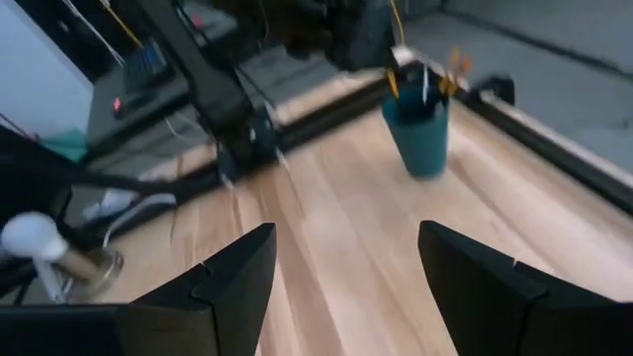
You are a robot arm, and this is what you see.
* **the dark cup - width:** 6.6 centimeters
* **the dark cup long side:** 11.8 centimeters
* **depth reading for the dark cup:** 41.3 centimeters
